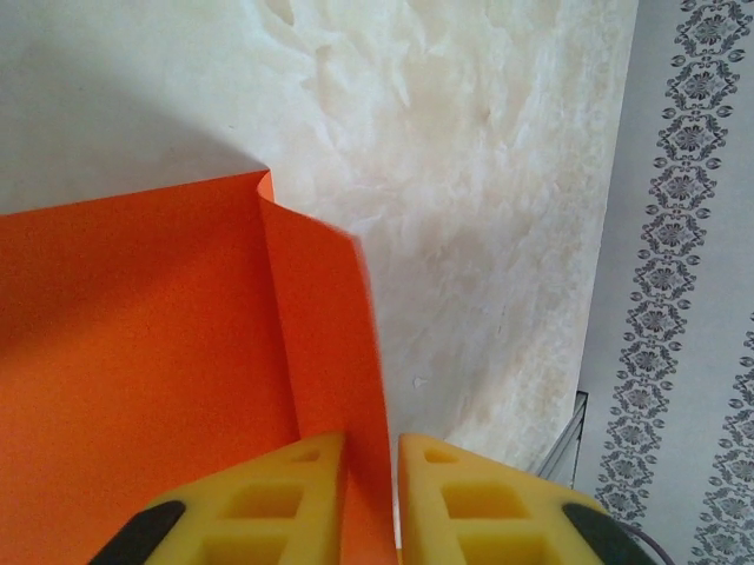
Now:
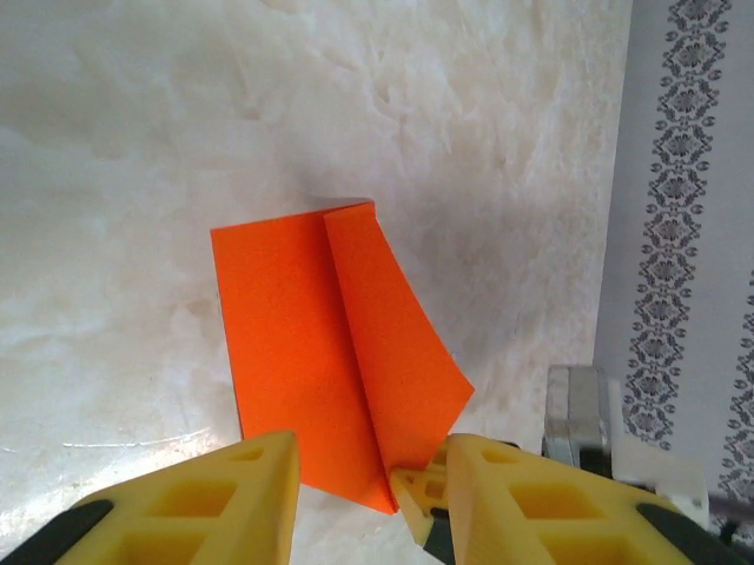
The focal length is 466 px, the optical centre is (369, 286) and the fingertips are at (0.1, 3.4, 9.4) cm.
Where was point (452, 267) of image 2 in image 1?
[414, 269]
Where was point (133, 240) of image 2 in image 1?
out of view
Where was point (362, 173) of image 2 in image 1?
[246, 145]
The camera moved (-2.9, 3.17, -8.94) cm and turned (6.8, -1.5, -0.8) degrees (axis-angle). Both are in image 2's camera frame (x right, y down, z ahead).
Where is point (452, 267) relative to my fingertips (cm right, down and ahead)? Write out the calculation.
Match in image 1: (414, 269)
Lens distortion: small
With the camera's turn undone = (414, 269) rotated by (-6.8, 1.5, 0.8) degrees = (426, 325)
Disparity in y = 325 - 267 = 58 px
Pixels from centre = 325 - 286 = 39 px
Depth = (focal length × move down - pixels from centre × move ahead) / disparity = (466 × 3.17 - 39 × (-8.94)) / 58 = (1477.22 - (-348.66)) / 58 = 1825.88 / 58 = 31.5 cm
Right of the camera = (x - centre x) × depth / focal length = (452 - 369) × 31.5 / 466 = 5.6 cm
Down from the camera = (y - centre y) × depth / focal length = (267 - 286) × 31.5 / 466 = -1.3 cm
Offset = (right, down, depth) - fingertips = (5.6, -1.3, 31.5) - (0.1, 3.4, 9.4) = (5.5, -4.7, 22.1) cm
If I closed now, would that point be between the fingertips? no
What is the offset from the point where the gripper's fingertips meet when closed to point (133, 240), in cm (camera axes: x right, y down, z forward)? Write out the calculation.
Match in image 1: out of view, so can't triangulate
Depth by eye ≈ 14.9 cm
Right of the camera = (x - centre x) × depth / focal length = (133 - 369) × 14.9 / 466 = -7.5 cm
Down from the camera = (y - centre y) × depth / focal length = (240 - 286) × 14.9 / 466 = -1.5 cm
Offset = (right, down, depth) - fingertips = (-7.5, -1.5, 14.9) - (0.1, 3.4, 9.4) = (-7.6, -4.9, 5.5) cm
If I closed now, would that point be between the fingertips? no
